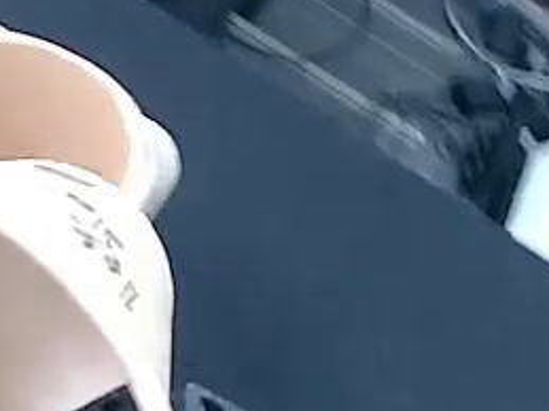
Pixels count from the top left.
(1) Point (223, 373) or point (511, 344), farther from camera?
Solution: Point (511, 344) is deeper.
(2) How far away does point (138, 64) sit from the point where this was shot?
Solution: Estimated at 19.2 inches.
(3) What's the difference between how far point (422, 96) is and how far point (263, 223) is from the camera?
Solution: by 41.4 inches
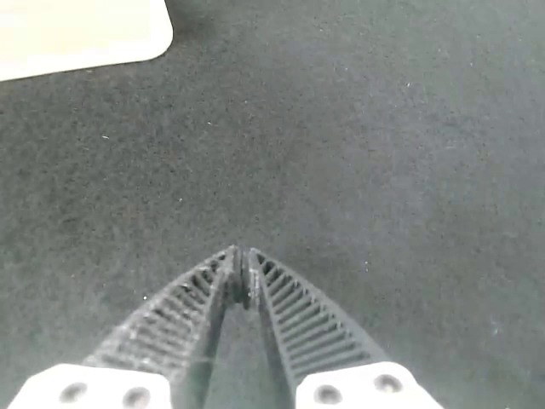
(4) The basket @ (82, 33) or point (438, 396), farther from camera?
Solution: The basket @ (82, 33) is deeper.
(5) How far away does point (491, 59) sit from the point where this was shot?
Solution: Estimated at 9.2 inches.
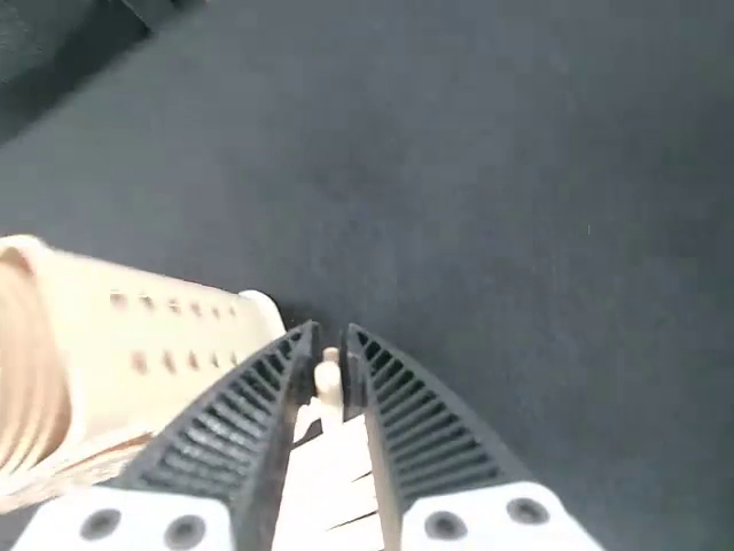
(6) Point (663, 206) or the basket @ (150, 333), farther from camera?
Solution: Point (663, 206) is deeper.
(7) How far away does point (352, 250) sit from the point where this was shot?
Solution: Estimated at 11.8 inches.
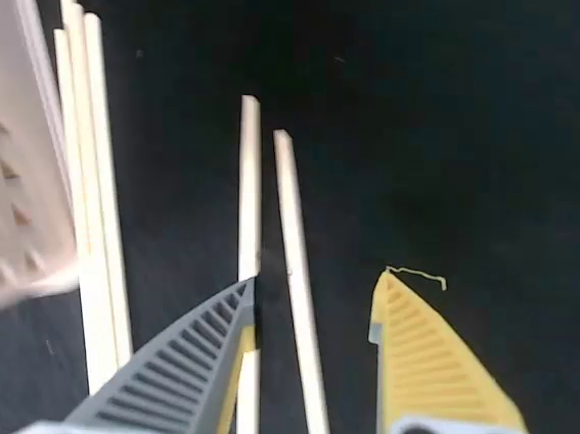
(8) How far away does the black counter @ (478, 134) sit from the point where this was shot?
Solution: Estimated at 6.6 inches.
